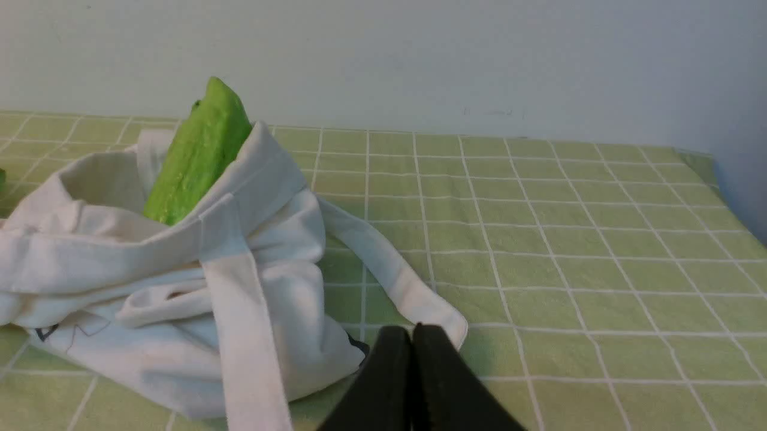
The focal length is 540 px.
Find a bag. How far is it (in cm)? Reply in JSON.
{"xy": [180, 306], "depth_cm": 25.5}
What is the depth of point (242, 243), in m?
0.277
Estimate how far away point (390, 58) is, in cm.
52.4
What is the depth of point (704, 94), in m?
0.558
